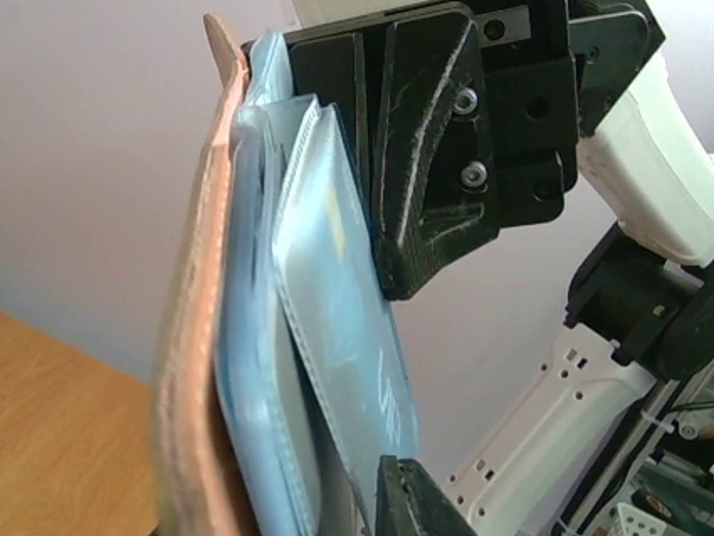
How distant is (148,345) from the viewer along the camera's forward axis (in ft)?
2.650

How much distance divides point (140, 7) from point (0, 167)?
256 millimetres

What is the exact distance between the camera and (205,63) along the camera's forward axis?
2.370ft

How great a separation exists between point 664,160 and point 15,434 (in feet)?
1.902

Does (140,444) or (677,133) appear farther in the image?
(140,444)

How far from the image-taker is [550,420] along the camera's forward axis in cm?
47.3

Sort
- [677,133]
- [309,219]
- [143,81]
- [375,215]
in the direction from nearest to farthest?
[309,219], [375,215], [677,133], [143,81]

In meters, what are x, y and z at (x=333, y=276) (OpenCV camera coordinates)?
(-0.004, 0.001, 0.099)

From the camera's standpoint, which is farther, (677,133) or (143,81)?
(143,81)

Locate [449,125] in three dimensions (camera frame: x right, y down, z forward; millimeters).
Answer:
(24, -38, 176)

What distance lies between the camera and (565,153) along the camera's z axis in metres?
0.203

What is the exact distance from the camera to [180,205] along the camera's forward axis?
76.5cm

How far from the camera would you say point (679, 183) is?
1.272 feet

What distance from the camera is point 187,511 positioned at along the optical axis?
0.197 feet

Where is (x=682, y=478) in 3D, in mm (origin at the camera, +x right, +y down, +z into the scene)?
(623, 403, 1304)

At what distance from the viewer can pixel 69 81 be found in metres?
0.730

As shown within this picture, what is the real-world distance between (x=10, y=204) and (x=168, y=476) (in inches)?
32.27

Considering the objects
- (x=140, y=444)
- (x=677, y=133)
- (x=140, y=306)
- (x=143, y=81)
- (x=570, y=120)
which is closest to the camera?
(x=570, y=120)

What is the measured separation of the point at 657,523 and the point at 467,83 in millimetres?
875

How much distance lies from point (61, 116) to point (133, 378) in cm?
32.0

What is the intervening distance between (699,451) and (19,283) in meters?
1.301

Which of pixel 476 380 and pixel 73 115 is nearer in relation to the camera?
pixel 73 115

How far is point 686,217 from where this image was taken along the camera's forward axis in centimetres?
40.3
